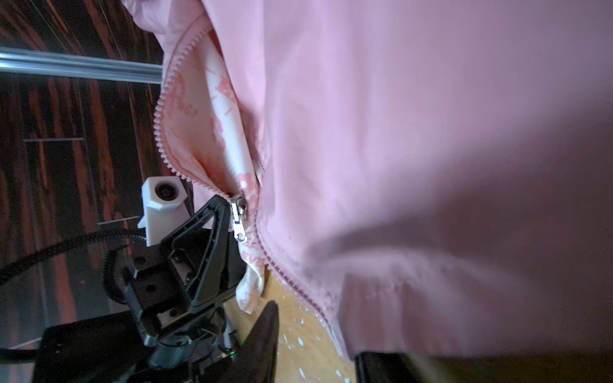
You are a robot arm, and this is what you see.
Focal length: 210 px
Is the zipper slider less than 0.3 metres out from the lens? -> Yes
